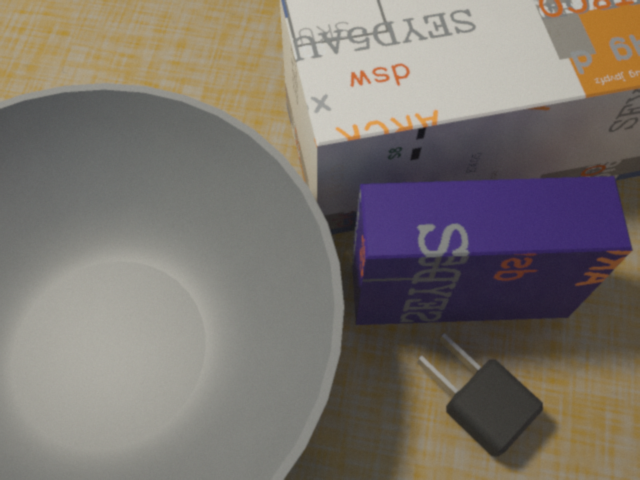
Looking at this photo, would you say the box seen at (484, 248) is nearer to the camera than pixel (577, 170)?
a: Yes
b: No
a
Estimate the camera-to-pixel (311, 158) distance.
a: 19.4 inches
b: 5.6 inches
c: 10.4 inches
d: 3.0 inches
c
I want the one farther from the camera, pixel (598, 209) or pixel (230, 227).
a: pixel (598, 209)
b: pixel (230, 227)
b
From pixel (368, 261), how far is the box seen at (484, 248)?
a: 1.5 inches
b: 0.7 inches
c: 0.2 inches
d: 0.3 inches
a
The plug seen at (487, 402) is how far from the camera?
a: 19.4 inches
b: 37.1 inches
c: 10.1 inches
c
